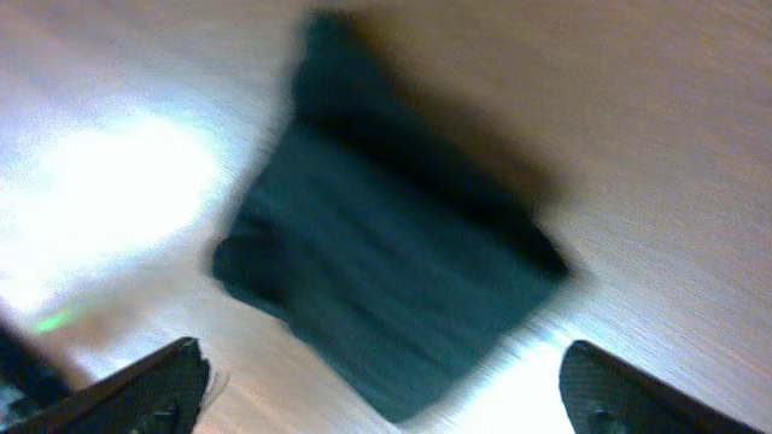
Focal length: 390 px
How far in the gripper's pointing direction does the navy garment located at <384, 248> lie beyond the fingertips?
0.091 metres
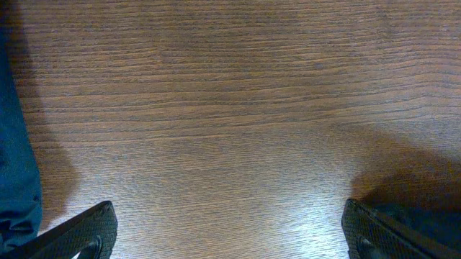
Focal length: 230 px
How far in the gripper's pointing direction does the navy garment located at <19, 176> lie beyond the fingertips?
0.047 metres
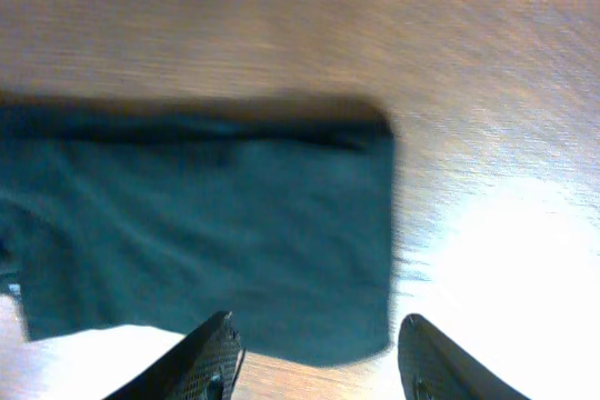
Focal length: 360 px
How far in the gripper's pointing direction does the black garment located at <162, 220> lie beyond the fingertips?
0.096 metres
